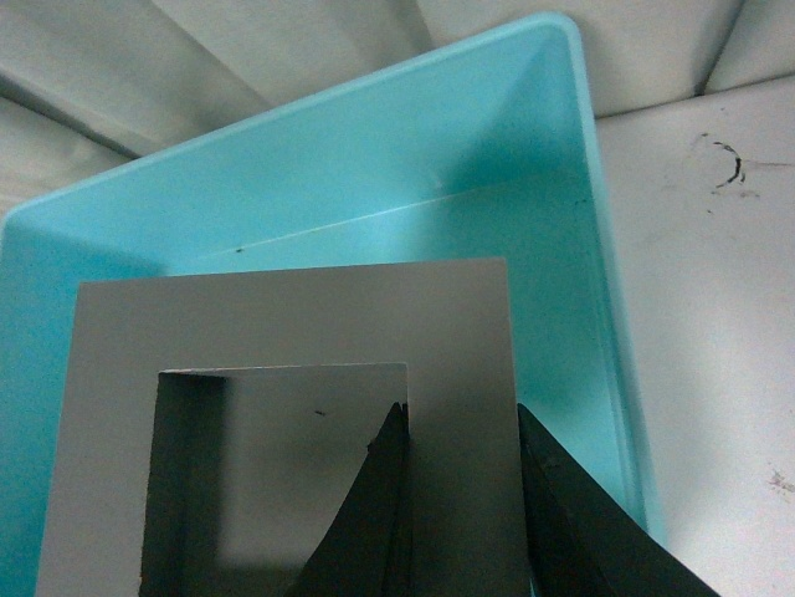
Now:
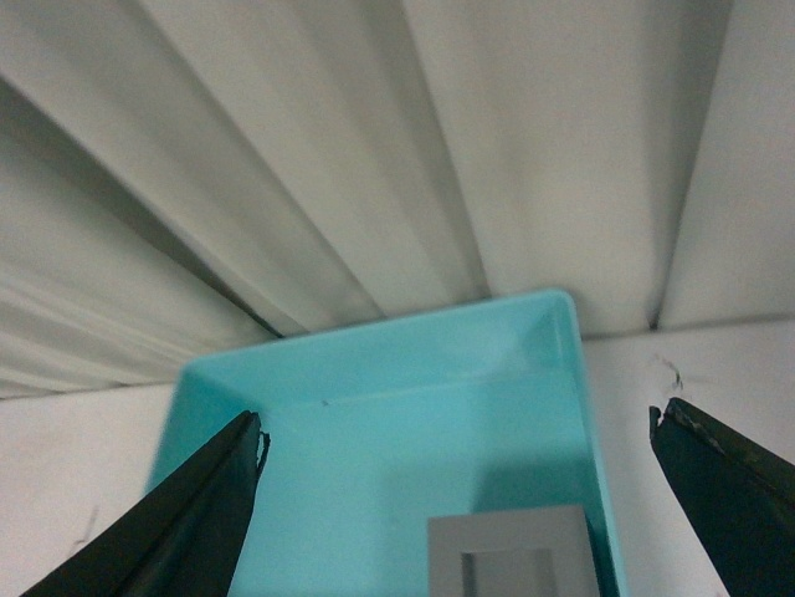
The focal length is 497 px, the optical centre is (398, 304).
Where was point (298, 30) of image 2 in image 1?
out of view
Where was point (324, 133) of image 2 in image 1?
out of view
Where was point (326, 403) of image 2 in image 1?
[243, 250]
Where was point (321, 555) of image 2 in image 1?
hidden
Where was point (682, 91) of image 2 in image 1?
out of view
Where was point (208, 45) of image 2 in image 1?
out of view
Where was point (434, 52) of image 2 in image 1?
out of view
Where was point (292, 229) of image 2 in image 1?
out of view
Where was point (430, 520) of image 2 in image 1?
hidden
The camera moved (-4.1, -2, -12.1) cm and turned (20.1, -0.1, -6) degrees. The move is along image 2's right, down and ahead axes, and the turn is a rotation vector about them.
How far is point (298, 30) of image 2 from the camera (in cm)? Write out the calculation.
In image 1: out of view, so can't triangulate
Depth ≈ 17.9 cm
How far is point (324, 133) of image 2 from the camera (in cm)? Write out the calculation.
In image 1: out of view, so can't triangulate
Depth ≈ 21.9 cm
